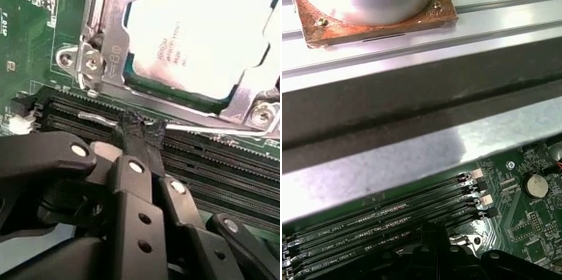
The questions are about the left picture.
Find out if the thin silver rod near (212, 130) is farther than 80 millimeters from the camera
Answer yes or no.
Yes
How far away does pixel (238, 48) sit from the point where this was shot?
13.9 centimeters
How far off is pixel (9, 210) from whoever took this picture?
9.6 centimeters
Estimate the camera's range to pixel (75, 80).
16.4 centimeters
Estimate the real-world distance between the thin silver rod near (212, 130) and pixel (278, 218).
5.6 centimeters
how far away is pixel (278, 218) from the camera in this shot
18.4 centimeters
